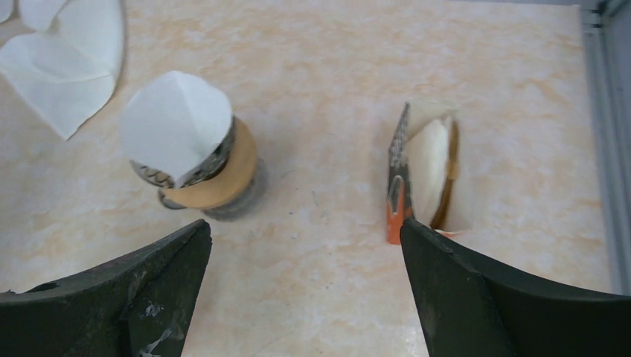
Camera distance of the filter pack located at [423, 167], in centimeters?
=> 32.9 cm
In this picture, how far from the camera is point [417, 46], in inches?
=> 20.3 in
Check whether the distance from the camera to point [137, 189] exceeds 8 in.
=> yes
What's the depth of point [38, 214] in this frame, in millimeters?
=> 482 mm
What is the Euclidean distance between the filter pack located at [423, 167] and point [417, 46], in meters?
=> 0.281 m
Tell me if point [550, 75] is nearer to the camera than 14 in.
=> no
